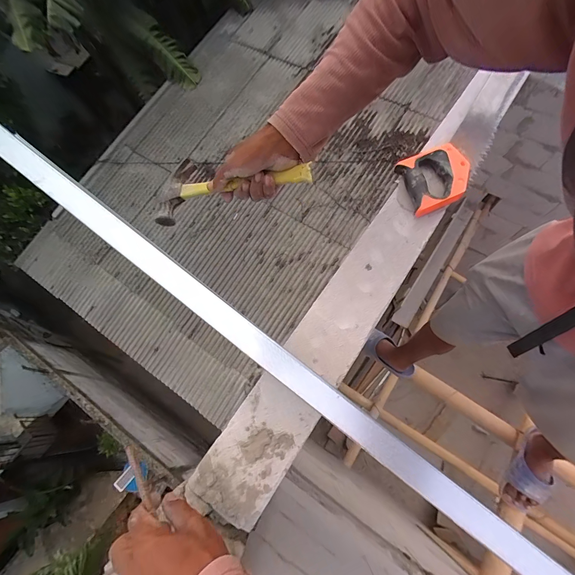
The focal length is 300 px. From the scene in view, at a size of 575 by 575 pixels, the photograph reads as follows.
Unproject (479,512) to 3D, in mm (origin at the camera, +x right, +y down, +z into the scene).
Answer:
(205, 241, 317)

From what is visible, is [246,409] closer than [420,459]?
No

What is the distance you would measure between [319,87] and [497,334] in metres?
0.601

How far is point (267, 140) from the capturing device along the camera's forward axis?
0.382m

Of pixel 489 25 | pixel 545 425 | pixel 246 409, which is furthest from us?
pixel 545 425

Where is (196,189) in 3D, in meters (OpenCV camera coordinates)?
(-0.149, -0.160, 0.485)

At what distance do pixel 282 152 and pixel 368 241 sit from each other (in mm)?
217

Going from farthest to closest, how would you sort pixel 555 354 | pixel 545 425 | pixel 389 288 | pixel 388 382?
pixel 388 382
pixel 545 425
pixel 555 354
pixel 389 288

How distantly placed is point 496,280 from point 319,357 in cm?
40.8

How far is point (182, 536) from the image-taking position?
268mm

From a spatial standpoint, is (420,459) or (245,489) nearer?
(420,459)

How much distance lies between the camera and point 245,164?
15.59 inches

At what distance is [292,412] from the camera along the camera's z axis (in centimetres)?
40.7

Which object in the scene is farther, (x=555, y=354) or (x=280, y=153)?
(x=555, y=354)

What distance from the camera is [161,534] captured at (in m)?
0.270

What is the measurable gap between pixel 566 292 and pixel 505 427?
2.699 ft

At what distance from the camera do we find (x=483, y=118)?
61.5cm

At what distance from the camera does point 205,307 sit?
365 millimetres

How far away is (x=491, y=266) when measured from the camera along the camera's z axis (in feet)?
1.989

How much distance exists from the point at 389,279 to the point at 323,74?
0.985 ft

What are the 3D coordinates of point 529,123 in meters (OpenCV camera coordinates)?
(1.739, -1.177, 2.133)

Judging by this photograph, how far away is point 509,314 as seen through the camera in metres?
0.573

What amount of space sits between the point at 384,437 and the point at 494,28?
0.406 m
